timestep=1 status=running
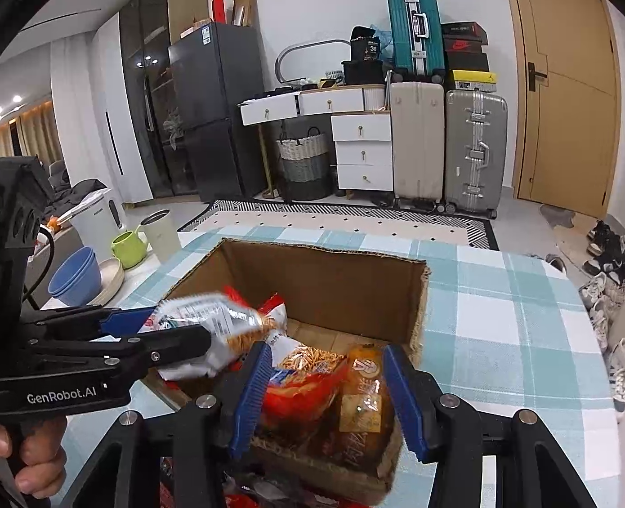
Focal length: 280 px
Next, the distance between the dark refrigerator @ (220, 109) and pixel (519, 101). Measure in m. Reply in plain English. Measured point to point, the dark refrigerator @ (220, 109) and pixel (519, 101) are 2.49 meters apart.
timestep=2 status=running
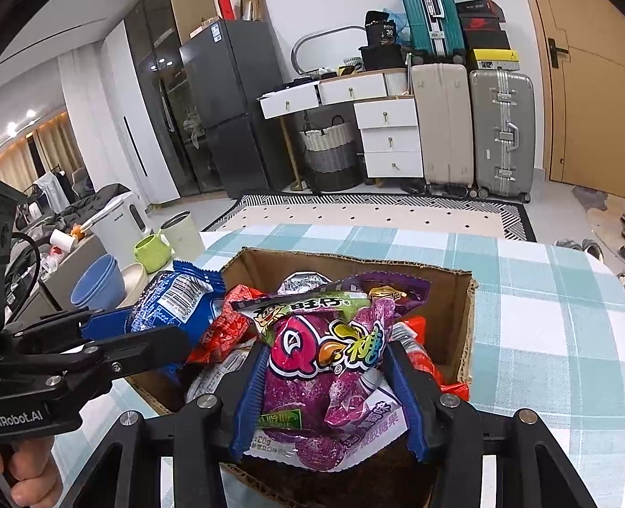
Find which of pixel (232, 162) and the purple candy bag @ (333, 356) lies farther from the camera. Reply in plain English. Between pixel (232, 162) and the purple candy bag @ (333, 356), the greater distance from the camera belongs to pixel (232, 162).
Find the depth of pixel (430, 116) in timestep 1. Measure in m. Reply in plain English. Pixel (430, 116) in timestep 1 has a depth from the camera of 1.39 meters.
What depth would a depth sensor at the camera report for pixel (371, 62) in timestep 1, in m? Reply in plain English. The depth of pixel (371, 62) in timestep 1 is 1.46 meters.
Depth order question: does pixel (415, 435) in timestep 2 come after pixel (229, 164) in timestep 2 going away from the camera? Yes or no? No
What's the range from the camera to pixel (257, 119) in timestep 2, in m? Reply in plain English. The estimated depth of pixel (257, 119) in timestep 2 from the camera is 2.10 meters.
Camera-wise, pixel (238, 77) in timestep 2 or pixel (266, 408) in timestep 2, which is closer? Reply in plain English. Checking pixel (238, 77) in timestep 2 against pixel (266, 408) in timestep 2, the one with less depth is pixel (266, 408) in timestep 2.
